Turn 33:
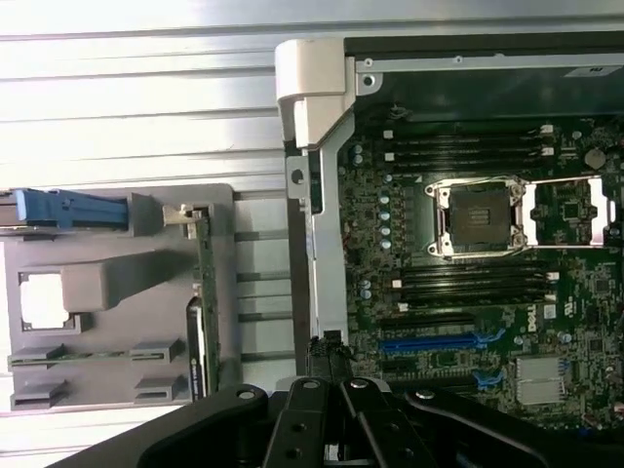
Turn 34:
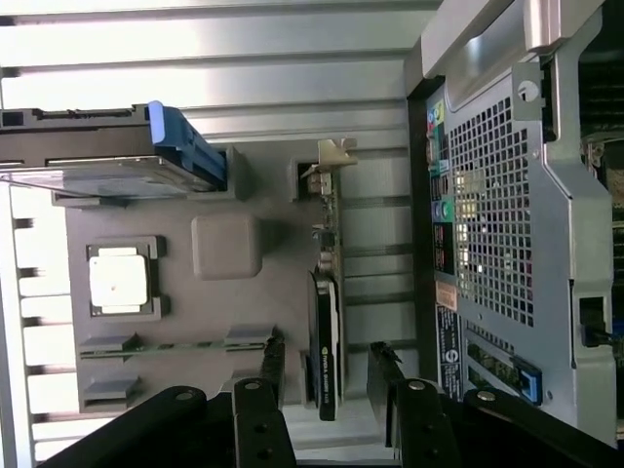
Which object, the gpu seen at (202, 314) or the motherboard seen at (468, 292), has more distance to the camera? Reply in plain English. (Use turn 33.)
Comparing the gpu seen at (202, 314) with the motherboard seen at (468, 292), the object at greater depth is the motherboard.
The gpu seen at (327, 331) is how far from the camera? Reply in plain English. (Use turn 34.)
The gpu seen at (327, 331) appears at a camera distance of 23.5 cm.
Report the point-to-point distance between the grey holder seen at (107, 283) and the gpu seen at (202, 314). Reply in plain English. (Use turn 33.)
Taking depth into account, the grey holder seen at (107, 283) and the gpu seen at (202, 314) are 8.3 cm apart.
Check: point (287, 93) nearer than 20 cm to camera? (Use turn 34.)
no
